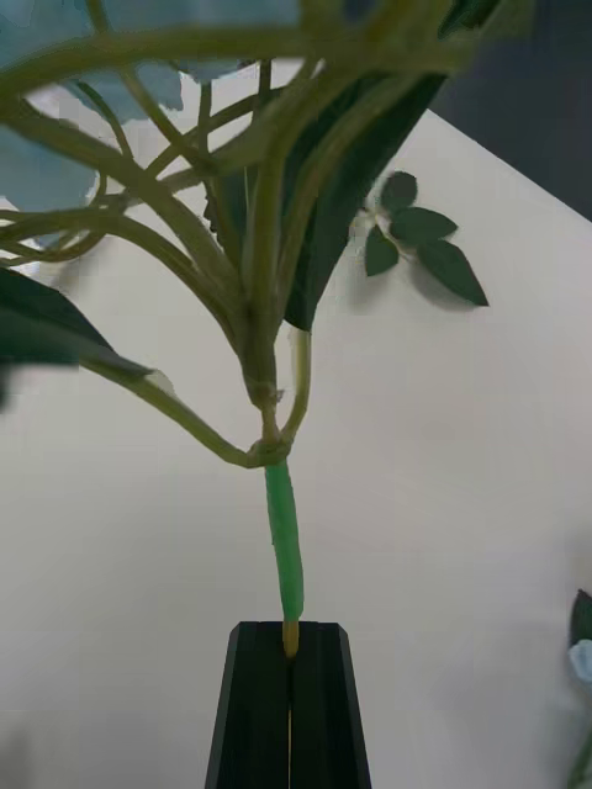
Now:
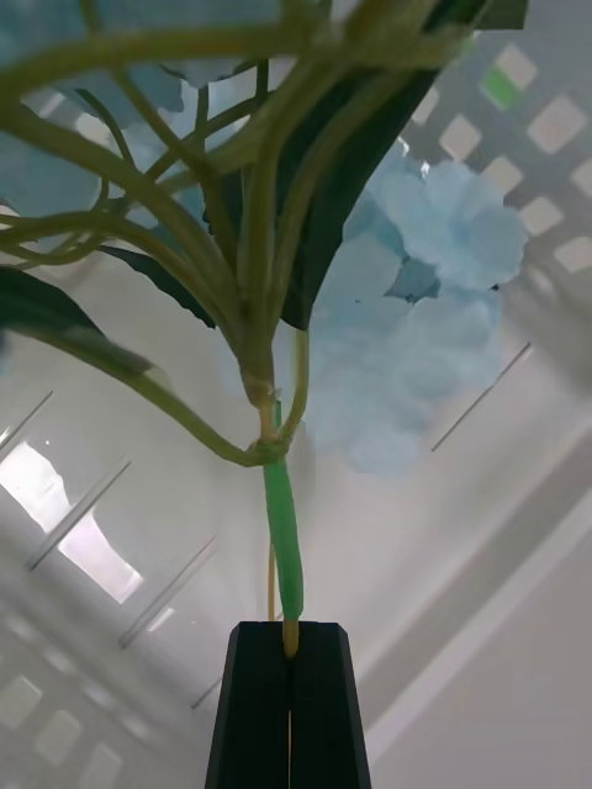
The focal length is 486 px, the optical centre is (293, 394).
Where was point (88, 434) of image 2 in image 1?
out of view
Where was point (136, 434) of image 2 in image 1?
out of view
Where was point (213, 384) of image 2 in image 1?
out of view
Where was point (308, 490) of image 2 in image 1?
out of view
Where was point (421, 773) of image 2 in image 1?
out of view
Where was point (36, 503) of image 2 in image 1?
out of view
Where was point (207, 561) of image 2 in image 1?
out of view
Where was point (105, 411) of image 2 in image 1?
out of view
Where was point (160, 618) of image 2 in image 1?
out of view
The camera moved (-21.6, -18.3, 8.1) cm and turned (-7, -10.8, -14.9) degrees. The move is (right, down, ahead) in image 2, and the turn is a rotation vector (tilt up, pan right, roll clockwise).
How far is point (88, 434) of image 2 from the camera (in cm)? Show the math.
Match in image 1: out of view, so can't triangulate
Depth ≈ 23.8 cm
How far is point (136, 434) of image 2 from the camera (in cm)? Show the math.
Match in image 1: out of view, so can't triangulate
Depth ≈ 23.9 cm
